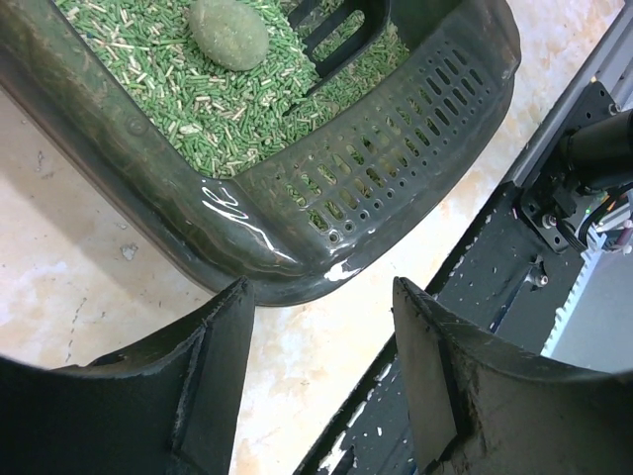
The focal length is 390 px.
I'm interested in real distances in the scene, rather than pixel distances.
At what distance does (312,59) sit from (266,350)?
19.1cm

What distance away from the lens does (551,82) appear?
386 mm

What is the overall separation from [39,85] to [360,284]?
0.206 meters

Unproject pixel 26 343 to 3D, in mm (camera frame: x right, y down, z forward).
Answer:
(-148, 53, 191)

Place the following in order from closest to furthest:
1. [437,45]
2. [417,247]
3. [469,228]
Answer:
[437,45], [417,247], [469,228]

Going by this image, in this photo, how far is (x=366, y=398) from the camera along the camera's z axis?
26.3 cm

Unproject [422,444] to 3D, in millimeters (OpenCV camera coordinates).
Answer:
(28, 57, 106)

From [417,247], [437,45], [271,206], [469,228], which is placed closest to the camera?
[271,206]

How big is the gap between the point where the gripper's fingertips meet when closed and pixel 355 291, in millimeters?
124

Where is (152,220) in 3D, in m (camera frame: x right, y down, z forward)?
(-0.069, -0.007, 0.156)

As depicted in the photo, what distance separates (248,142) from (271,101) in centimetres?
3.5

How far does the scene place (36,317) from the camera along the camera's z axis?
0.636 ft

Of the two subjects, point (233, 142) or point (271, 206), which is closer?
point (271, 206)

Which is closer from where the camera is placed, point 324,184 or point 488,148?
point 324,184

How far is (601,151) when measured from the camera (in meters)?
0.329

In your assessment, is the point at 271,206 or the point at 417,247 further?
the point at 417,247

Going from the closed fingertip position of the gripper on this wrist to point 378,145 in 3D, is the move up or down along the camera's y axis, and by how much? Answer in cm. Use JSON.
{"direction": "up", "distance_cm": 6.7}

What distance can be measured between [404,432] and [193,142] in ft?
0.773

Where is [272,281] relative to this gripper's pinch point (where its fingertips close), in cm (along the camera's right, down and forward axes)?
(-2.3, 0.0, 2.3)

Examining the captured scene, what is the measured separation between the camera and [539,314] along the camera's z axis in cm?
33.2

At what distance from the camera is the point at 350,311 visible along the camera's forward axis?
0.874 feet

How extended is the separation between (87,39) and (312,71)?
127mm

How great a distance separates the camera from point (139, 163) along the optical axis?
14.5 cm

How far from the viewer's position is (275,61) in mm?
235

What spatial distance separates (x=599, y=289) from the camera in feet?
1.229

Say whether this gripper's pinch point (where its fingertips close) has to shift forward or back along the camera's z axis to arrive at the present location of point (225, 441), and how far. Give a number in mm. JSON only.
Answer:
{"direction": "back", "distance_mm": 42}
